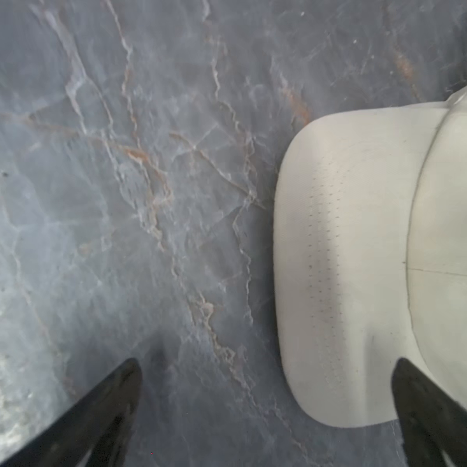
How far are you from the brim seen at (353, 159)? Measure from the fingertips.
(A) 29 centimetres
(B) 16 centimetres
(C) 9 centimetres
C
